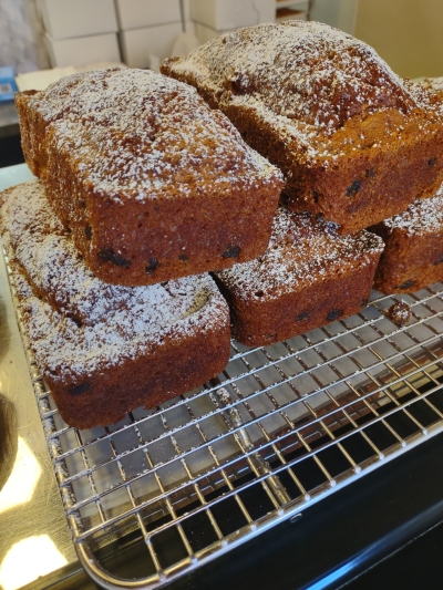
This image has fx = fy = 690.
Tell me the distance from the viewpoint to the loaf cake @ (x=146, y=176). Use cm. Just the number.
36.1
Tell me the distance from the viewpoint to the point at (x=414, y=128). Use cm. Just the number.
41.7
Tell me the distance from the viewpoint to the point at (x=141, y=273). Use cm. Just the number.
37.9
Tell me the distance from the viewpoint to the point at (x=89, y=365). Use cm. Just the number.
37.7
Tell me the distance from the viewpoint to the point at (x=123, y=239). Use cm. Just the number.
36.4
